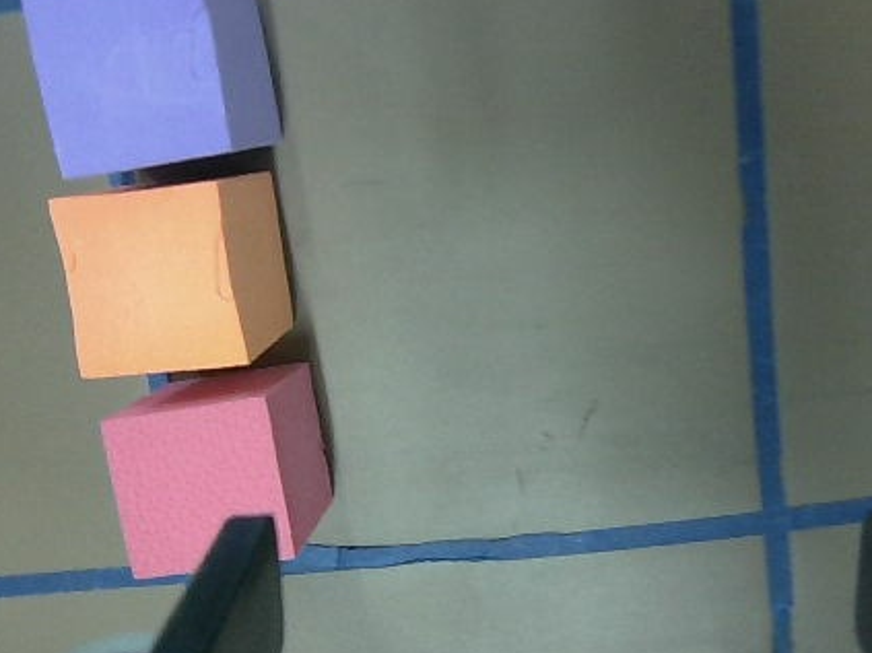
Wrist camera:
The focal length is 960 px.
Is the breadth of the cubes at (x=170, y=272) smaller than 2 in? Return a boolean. False
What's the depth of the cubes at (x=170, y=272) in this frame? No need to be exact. 32 cm.
